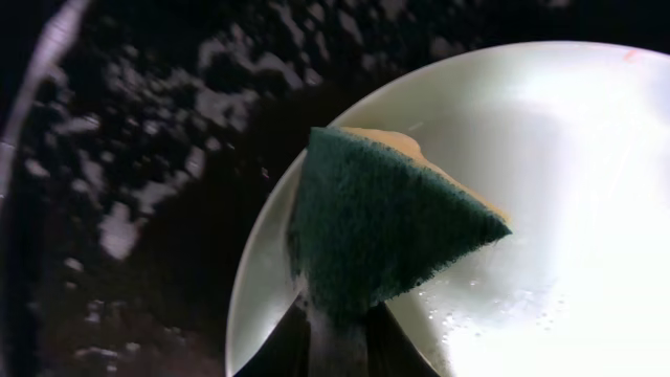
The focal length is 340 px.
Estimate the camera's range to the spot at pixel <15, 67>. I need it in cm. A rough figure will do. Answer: ~13 cm
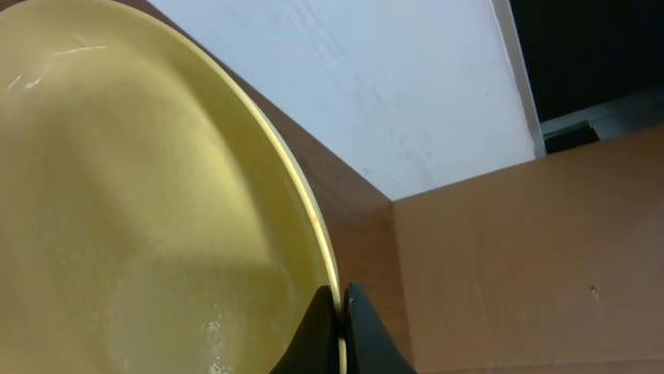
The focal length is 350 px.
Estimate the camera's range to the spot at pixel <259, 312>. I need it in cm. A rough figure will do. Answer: ~11 cm
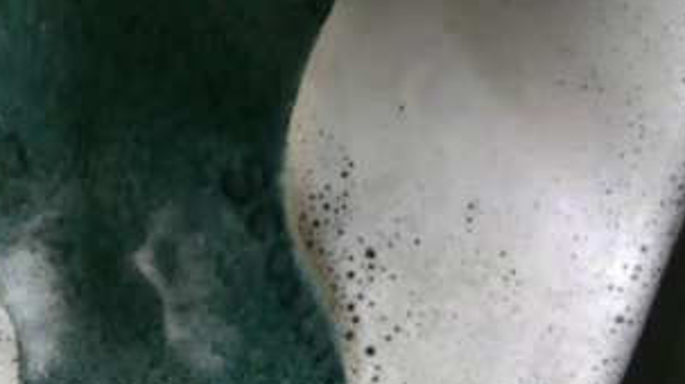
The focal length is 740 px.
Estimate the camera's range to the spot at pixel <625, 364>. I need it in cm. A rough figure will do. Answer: ~17 cm
